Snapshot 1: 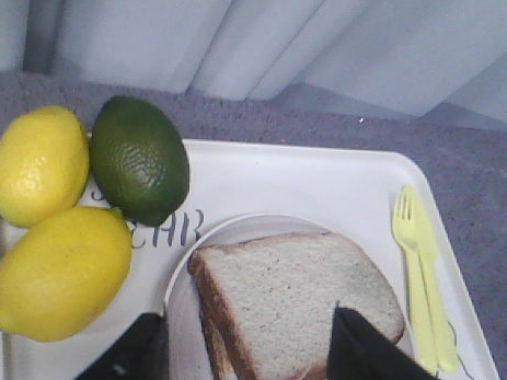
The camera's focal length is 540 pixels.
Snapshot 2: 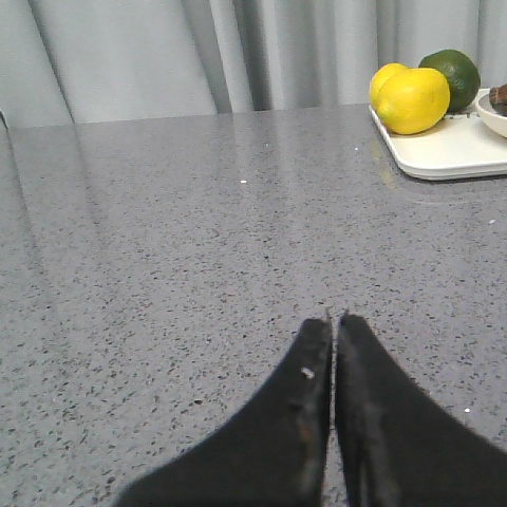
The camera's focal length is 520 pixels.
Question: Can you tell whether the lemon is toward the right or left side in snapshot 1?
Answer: left

